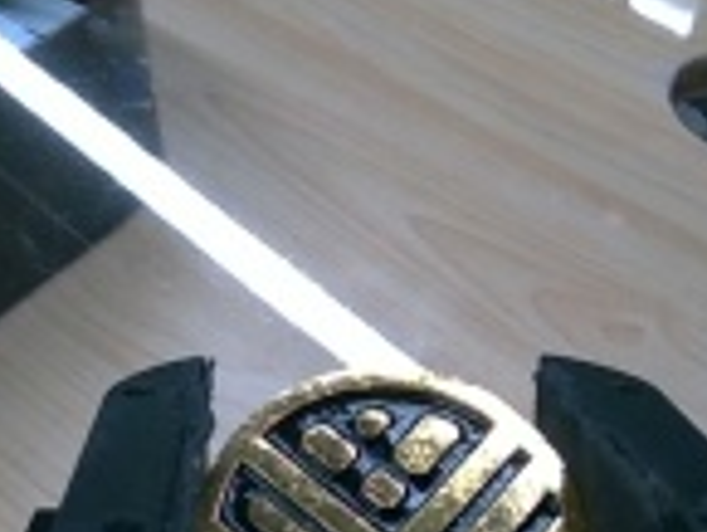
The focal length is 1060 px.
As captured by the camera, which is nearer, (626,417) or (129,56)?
(626,417)

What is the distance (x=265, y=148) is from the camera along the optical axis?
30.2 centimetres

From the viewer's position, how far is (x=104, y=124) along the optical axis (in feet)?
0.86

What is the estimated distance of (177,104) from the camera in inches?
12.39

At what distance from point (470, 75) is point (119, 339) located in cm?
13.7

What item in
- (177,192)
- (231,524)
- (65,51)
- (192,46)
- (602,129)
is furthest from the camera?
(192,46)

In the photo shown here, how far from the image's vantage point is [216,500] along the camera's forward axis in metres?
0.09

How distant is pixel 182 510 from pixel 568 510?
32mm

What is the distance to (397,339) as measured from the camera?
0.842ft

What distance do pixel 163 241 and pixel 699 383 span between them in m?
0.14

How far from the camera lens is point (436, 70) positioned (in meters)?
0.33

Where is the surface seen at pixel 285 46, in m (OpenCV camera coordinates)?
(-0.022, -0.067, 0.333)

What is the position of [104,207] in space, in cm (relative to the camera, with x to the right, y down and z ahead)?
(-6.4, -1.5, 27.1)

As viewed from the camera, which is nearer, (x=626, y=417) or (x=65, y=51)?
(x=626, y=417)

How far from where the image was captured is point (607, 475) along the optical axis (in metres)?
0.08

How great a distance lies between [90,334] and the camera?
0.26 meters

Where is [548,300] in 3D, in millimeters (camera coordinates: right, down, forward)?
(48, 9, 266)

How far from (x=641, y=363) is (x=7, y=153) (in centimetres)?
15.3

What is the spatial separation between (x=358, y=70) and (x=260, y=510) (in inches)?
9.93

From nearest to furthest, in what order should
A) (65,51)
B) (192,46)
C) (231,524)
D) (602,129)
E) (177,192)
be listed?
1. (231,524)
2. (65,51)
3. (177,192)
4. (602,129)
5. (192,46)

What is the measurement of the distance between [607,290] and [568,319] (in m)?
0.01

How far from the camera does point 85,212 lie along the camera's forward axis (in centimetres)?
26.5

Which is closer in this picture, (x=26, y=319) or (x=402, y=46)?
(x=26, y=319)
